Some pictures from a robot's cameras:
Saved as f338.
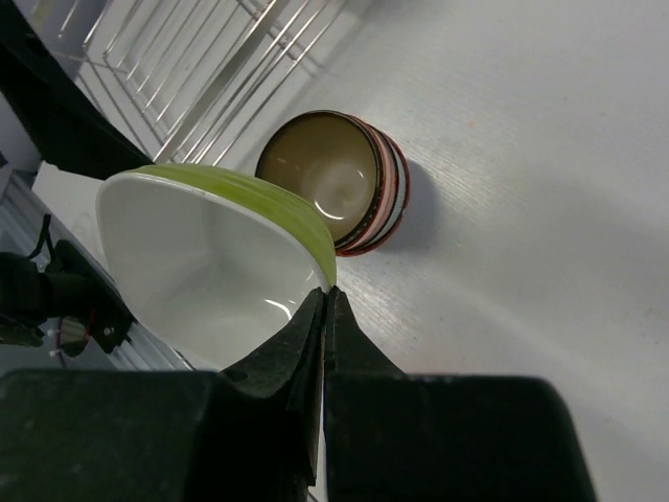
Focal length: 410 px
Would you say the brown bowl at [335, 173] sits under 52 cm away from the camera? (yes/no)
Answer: Yes.
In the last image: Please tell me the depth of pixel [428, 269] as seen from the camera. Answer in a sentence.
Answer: As far as I can tell, pixel [428, 269] is 38.9 cm from the camera.
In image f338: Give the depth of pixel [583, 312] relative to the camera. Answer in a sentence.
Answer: Pixel [583, 312] sits 33.2 cm from the camera.
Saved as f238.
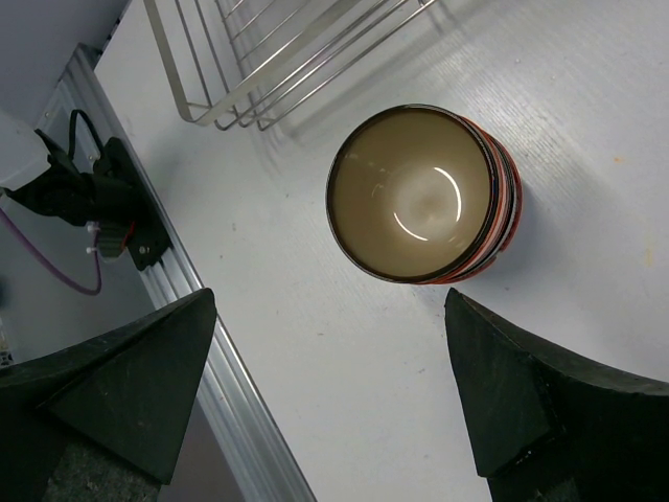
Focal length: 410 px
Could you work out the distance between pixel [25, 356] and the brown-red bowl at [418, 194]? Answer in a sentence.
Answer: A string stretched from pixel [25, 356] to the brown-red bowl at [418, 194] would measure 79.2 cm.
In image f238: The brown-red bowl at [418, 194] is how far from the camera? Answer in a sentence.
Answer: Measured from the camera, the brown-red bowl at [418, 194] is 30.5 cm away.
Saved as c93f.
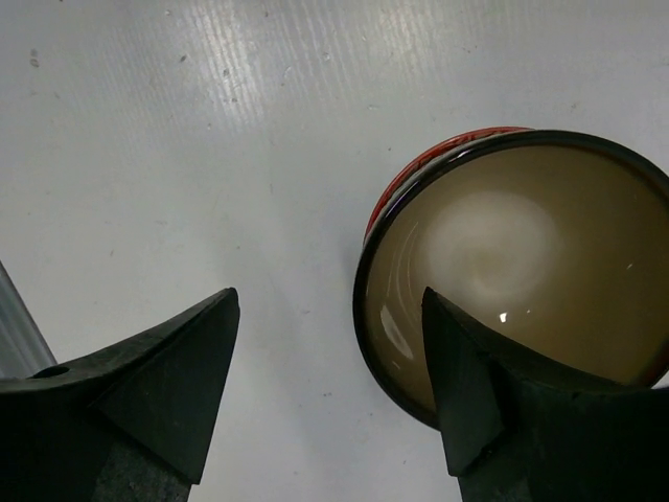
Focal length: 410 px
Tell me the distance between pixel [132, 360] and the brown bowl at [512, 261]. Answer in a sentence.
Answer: The straight-line distance between pixel [132, 360] and the brown bowl at [512, 261] is 16.5 cm.
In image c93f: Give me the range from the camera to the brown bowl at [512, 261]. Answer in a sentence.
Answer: The distance between the camera and the brown bowl at [512, 261] comes out to 19.2 cm.
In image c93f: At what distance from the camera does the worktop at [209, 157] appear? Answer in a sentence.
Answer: As far as I can tell, the worktop at [209, 157] is 23.3 cm from the camera.
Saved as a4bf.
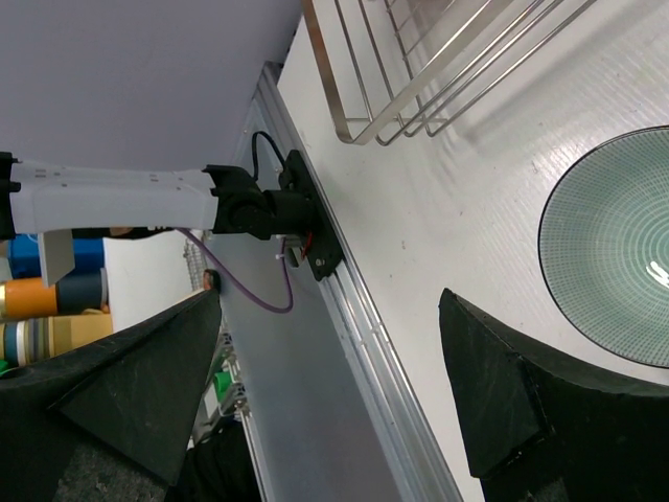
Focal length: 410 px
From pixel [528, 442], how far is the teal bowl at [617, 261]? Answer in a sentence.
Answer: The teal bowl at [617, 261] lies at a distance from pixel [528, 442] of about 19.2 cm.
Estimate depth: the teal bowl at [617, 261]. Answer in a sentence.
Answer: Seen from the camera, the teal bowl at [617, 261] lies at a depth of 22.5 cm.
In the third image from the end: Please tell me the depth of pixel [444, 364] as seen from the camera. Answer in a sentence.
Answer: Pixel [444, 364] sits 35.3 cm from the camera.
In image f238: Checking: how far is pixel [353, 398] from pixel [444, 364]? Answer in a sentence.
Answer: The segment joining pixel [353, 398] and pixel [444, 364] has a length of 10.0 cm.
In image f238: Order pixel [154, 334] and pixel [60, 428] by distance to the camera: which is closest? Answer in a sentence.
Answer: Depth-wise, of pixel [154, 334] and pixel [60, 428], the nearer is pixel [60, 428].
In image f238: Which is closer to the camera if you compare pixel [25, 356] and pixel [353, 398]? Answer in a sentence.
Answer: Of the two, pixel [25, 356] and pixel [353, 398], the one nearest the camera is pixel [353, 398].
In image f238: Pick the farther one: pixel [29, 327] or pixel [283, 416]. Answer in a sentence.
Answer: Looking at pixel [29, 327] and pixel [283, 416], the one further back is pixel [29, 327].
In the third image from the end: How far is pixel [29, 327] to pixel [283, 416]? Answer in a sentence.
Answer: In the real scene, pixel [29, 327] and pixel [283, 416] are separated by 57.3 cm, point to point.
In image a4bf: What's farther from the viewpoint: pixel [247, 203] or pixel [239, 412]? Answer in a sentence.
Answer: For pixel [247, 203] versus pixel [239, 412], the deeper object is pixel [239, 412].
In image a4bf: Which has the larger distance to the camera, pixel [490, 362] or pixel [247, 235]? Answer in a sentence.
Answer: Between pixel [247, 235] and pixel [490, 362], the one that lies farther from the camera is pixel [247, 235].
